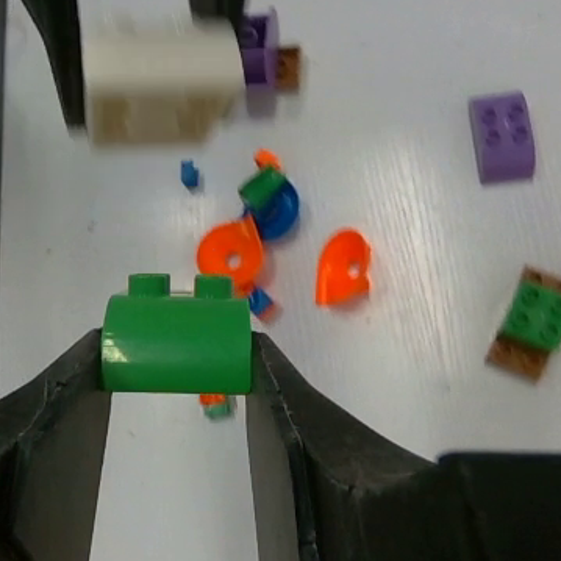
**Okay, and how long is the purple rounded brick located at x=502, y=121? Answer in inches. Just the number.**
2.3

